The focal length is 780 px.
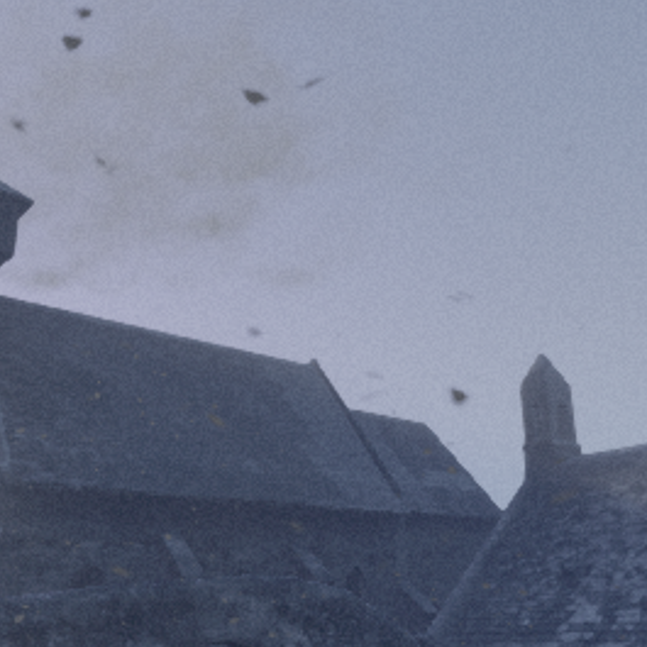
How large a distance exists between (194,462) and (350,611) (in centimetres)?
667

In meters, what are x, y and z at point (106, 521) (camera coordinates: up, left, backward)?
(-4.91, 5.22, -18.82)

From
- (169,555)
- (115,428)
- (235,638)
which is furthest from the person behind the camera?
(115,428)

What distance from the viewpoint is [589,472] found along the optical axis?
26.0 metres

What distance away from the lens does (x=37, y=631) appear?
13.2 m

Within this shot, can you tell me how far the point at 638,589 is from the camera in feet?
64.0

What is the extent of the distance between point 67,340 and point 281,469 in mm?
7314

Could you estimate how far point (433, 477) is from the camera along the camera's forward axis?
29.4 metres

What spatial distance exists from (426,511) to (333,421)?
4.65 metres

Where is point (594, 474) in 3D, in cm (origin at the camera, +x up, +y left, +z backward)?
(-529, -928, -2567)

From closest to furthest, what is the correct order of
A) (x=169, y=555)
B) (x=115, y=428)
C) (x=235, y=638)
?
1. (x=235, y=638)
2. (x=169, y=555)
3. (x=115, y=428)

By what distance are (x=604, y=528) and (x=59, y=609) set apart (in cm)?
1607

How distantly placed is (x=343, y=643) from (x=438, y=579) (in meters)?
10.5

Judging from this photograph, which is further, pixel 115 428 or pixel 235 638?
pixel 115 428

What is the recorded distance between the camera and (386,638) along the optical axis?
57.2ft

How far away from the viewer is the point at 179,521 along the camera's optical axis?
20.1 metres

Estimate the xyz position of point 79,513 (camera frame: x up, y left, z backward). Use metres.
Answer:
(-4.63, 5.73, -18.46)

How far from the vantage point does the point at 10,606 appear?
13200mm

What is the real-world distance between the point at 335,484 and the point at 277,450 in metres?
2.17

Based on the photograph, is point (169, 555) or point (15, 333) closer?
point (169, 555)

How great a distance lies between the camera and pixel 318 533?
2300cm

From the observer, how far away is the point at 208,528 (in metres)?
20.6

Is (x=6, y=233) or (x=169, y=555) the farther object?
(x=6, y=233)
